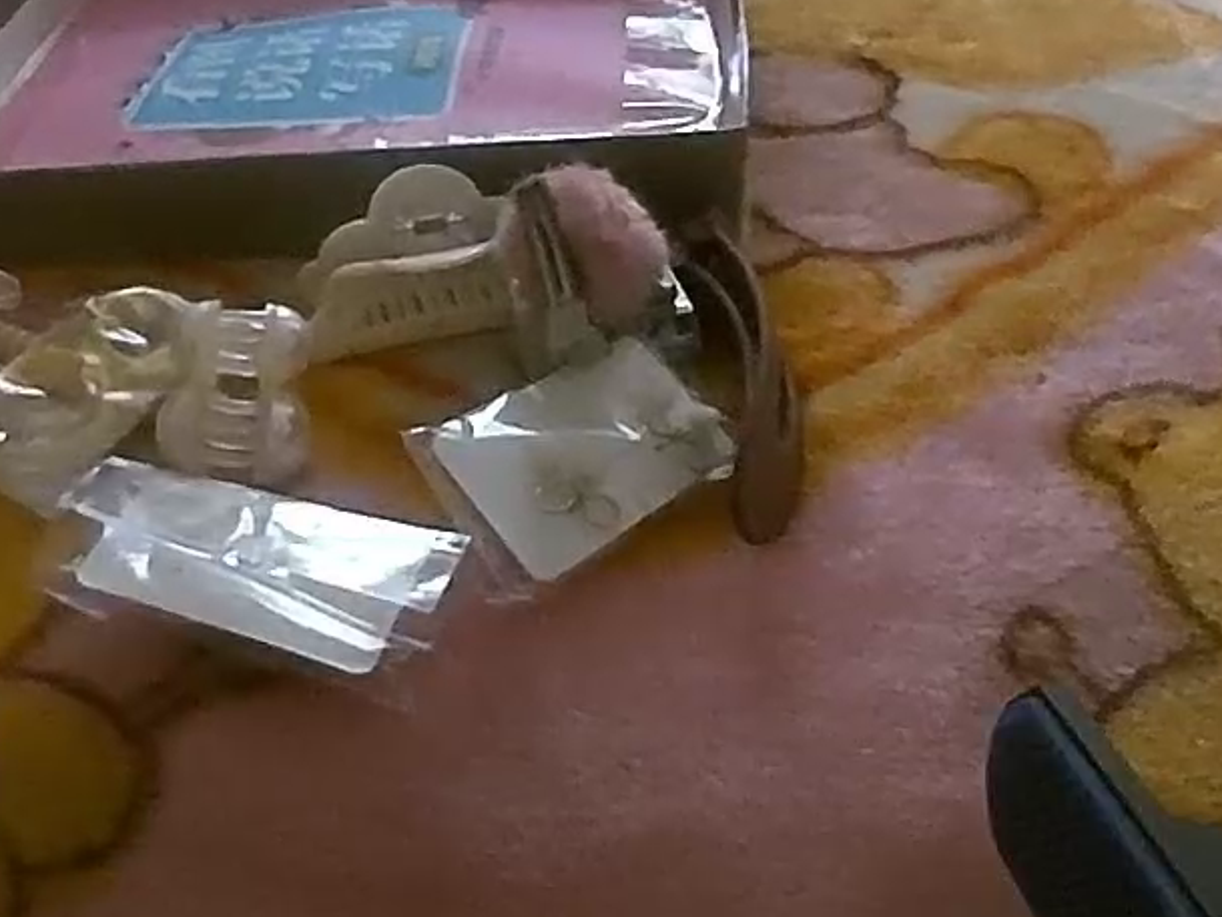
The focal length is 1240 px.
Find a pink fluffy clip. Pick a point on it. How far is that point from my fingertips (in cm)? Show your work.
Where the fingertips would meet: pixel (496, 695), depth: about 12.9 cm
Pink fluffy clip: pixel (617, 245), depth: about 27.8 cm
Forward = object depth - fingertip depth = 27.8 - 12.9 = 14.9 cm
Right of the fingertips: about 2.8 cm
Down from the fingertips: about -6.1 cm
Distance = sqrt(forward^2 + right^2 + down^2) = sqrt(14.9^2 + 2.8^2 + (-6.1)^2) = 16.3 cm
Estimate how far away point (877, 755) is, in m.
0.226
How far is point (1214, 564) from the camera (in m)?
0.246
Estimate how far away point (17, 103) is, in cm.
46.9
